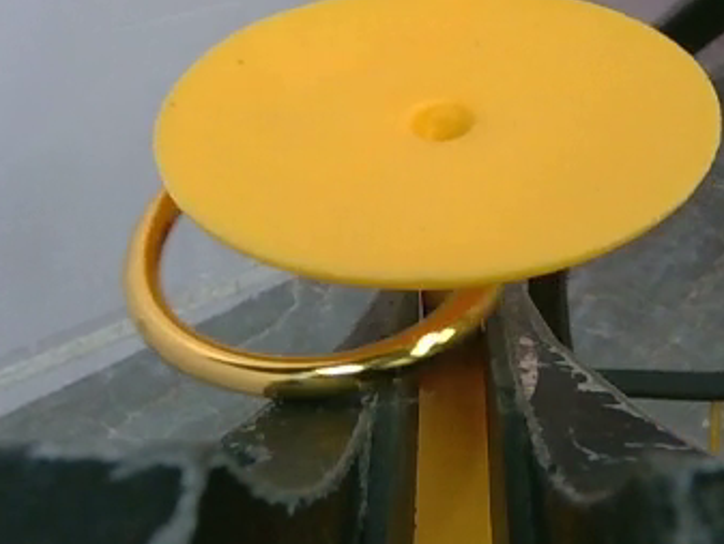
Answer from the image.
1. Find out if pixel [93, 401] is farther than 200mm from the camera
Yes.
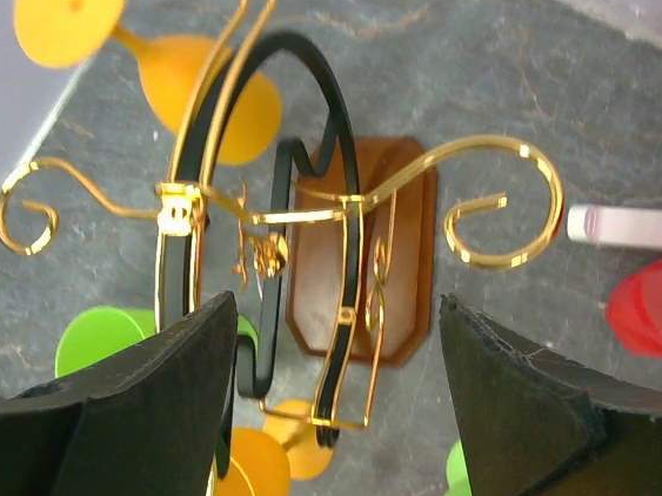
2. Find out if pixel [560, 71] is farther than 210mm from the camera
Yes.
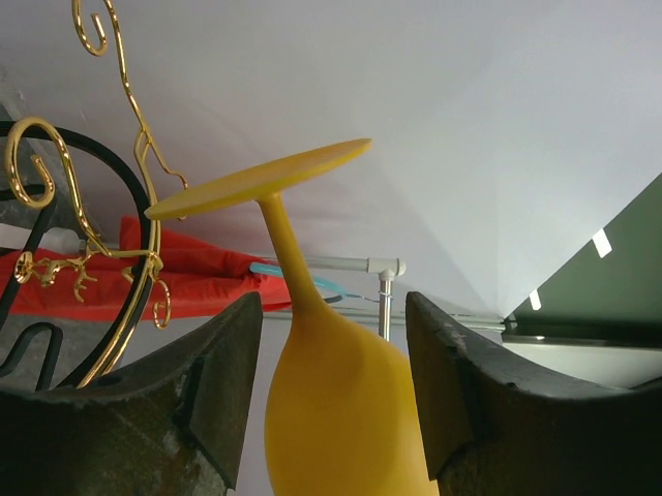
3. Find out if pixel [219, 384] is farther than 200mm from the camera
No.
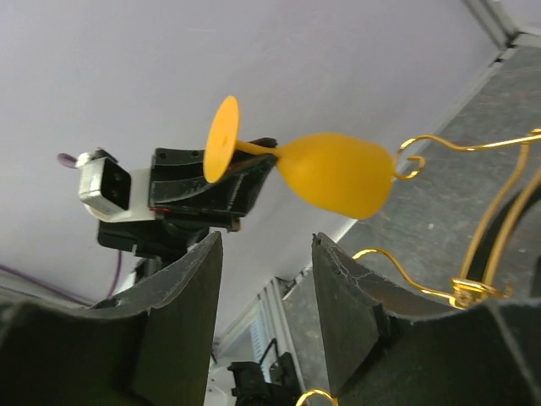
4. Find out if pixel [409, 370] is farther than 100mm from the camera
No.
